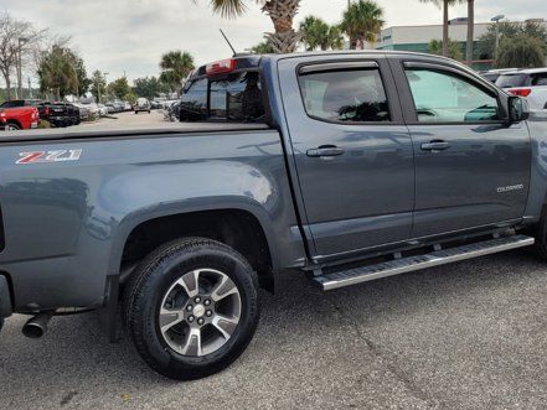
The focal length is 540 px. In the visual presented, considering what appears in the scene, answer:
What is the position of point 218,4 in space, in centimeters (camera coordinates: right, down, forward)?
(-128, -472, 1237)

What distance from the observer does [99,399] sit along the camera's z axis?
2.95m

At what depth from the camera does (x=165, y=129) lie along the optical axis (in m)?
3.01

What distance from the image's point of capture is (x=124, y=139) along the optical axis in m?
2.86

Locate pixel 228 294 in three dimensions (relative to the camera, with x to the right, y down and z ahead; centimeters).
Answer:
(-26, 51, 311)

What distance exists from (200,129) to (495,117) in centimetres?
242

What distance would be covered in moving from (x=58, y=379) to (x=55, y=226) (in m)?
1.05

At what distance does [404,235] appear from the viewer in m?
3.76

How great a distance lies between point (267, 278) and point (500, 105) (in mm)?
2278

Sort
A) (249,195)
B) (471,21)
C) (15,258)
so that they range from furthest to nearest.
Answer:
1. (471,21)
2. (249,195)
3. (15,258)

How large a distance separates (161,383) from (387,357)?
1.33 m

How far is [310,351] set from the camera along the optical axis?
3398 mm

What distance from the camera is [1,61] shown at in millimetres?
35269

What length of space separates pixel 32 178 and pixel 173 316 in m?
1.04

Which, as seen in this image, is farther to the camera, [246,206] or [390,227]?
[390,227]

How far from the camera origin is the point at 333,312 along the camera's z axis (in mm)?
3960

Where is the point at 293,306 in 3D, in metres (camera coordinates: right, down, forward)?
(0.15, 0.76, 4.10)

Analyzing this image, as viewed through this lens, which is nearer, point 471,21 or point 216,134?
point 216,134

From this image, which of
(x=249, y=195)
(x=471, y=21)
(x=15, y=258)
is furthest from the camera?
(x=471, y=21)

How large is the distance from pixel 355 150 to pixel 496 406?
1624 mm

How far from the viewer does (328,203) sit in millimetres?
3400

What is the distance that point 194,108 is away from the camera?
4701 millimetres

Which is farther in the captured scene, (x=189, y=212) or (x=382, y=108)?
(x=382, y=108)
